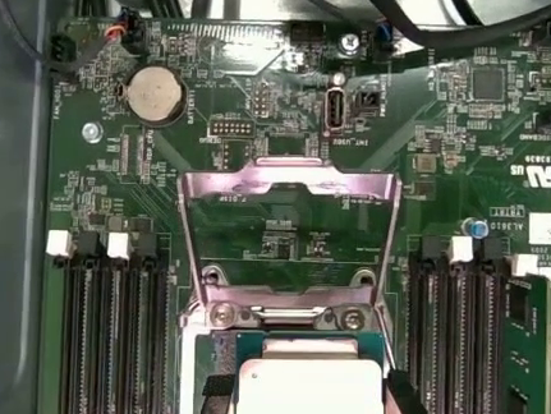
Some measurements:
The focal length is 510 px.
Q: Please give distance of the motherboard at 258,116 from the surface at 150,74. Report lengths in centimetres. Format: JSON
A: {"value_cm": 4.2}
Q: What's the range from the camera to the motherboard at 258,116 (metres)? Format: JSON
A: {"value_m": 0.187}
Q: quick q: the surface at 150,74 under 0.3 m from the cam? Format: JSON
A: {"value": true}
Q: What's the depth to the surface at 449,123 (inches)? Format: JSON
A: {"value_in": 7.3}
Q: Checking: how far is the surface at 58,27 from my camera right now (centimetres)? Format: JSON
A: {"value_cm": 18.7}
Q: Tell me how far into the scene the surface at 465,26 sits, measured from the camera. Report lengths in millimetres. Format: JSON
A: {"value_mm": 189}
